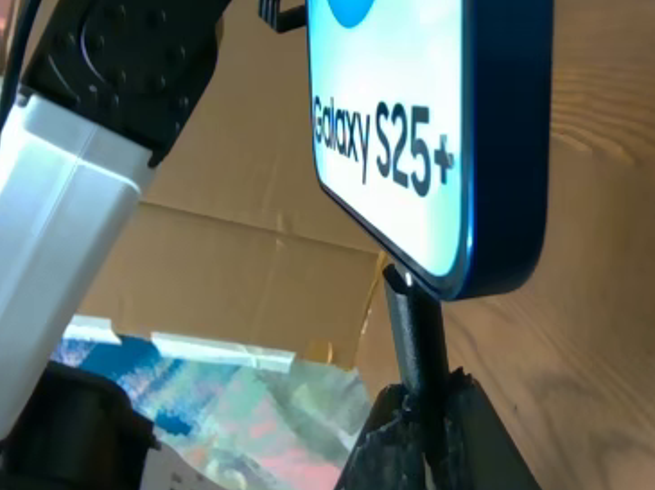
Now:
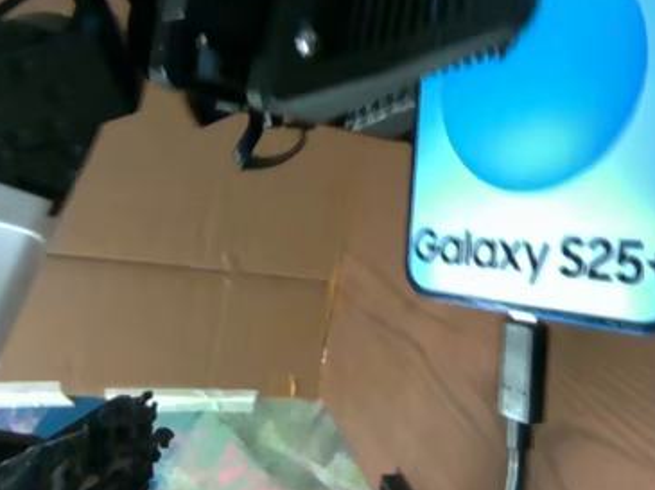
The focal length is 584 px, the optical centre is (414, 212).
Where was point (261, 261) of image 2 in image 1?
[313, 226]
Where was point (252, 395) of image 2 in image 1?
[290, 357]
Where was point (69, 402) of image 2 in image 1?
[117, 340]
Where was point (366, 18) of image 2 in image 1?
moved
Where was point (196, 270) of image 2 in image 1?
[250, 228]
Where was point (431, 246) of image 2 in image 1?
moved
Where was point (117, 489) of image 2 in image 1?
on the gripper
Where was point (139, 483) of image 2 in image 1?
on the gripper
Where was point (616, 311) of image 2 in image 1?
moved
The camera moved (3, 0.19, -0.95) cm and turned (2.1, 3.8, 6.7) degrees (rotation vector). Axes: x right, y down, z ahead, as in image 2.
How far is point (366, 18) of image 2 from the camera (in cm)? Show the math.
Same point in image 1: it moved, so can't triangulate
Estimated depth ≈ 15.8 cm
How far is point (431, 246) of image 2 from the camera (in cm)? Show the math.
Same point in image 1: it moved, so can't triangulate
Estimated depth ≈ 15.0 cm
